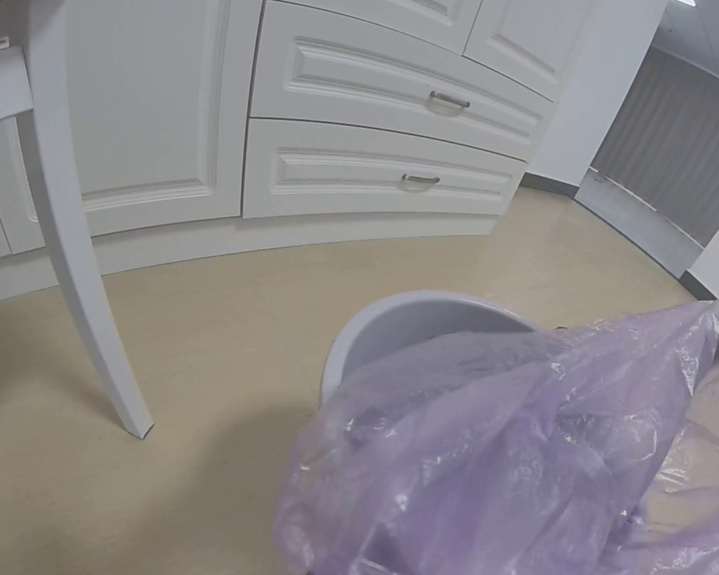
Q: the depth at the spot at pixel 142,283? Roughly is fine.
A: About 56 centimetres
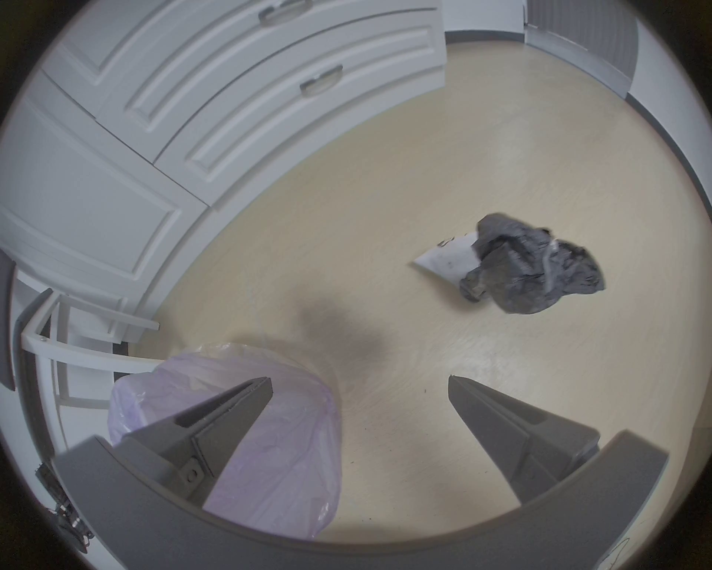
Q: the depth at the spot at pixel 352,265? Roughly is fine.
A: About 32 centimetres
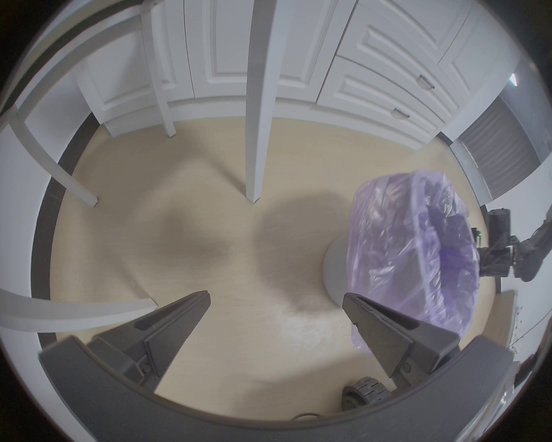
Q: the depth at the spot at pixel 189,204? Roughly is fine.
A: About 32 centimetres
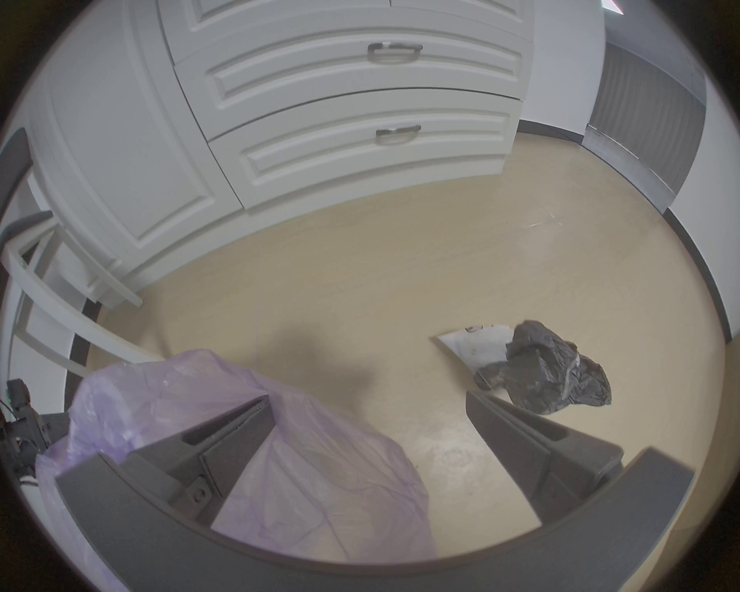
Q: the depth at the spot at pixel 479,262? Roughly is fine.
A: About 37 centimetres
